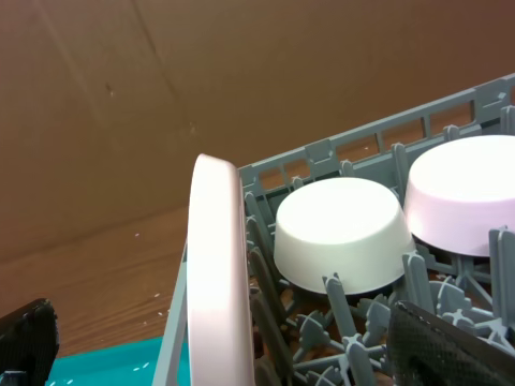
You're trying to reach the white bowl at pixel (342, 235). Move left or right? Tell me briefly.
Right for the white bowl at pixel (342, 235).

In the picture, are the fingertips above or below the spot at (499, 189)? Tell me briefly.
In the picture, the fingertips are below the spot at (499, 189).

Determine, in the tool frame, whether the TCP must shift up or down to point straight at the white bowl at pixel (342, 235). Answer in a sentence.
You'd move down.

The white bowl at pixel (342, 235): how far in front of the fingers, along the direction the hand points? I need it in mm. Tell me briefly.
Roughly 147 mm.

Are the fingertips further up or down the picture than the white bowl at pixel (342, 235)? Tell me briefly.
In the picture, the fingertips appear further down.

